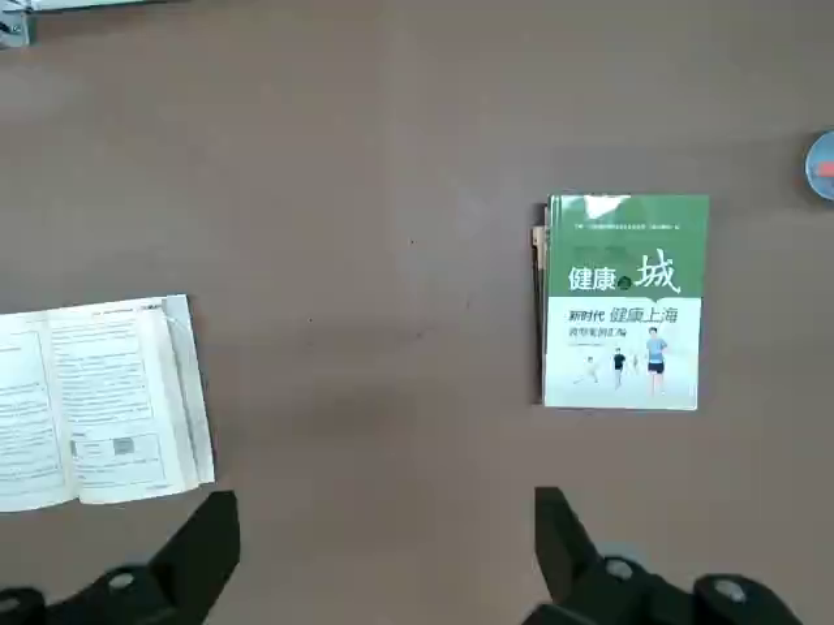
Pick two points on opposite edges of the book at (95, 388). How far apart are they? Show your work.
Actual size ≈ 24.0 cm
Opposite edges: (86, 306), (108, 502)
Size in pixels = sqrt((108 - 86)^2 + (502 - 306)^2) = 197 px
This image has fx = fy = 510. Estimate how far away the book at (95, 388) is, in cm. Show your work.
Depth = focal length * actual size / size in pixels = 510 * 24.0 / 197 = 62.1 cm
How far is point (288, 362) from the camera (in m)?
0.62
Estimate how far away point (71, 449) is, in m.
0.61
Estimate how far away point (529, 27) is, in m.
0.58
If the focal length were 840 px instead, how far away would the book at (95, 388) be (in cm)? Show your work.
Depth = focal length * actual size / size in pixels = 840 * 24.0 / 197 = 102.3 cm
